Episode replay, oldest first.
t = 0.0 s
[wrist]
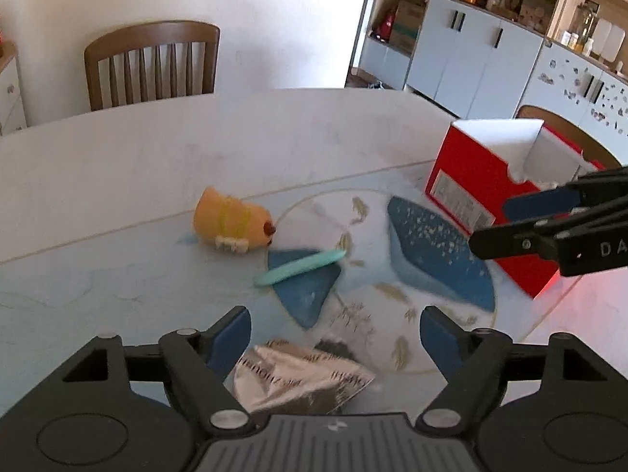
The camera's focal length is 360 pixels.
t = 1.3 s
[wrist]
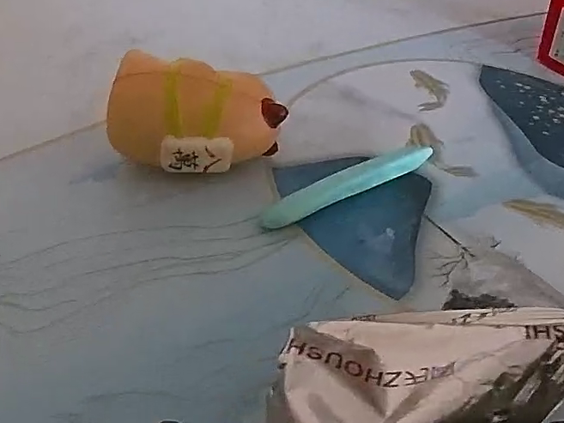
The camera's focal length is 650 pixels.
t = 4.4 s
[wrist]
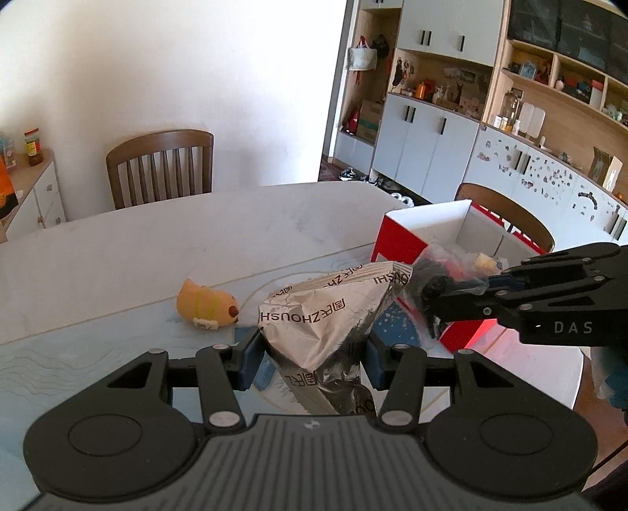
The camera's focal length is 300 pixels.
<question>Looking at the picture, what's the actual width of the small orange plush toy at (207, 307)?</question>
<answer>Approximately 5 cm.</answer>
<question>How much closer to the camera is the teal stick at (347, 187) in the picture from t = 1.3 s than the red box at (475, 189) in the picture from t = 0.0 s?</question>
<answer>13 cm.</answer>
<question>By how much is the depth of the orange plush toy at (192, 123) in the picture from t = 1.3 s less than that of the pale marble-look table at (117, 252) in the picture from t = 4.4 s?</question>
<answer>18 cm.</answer>
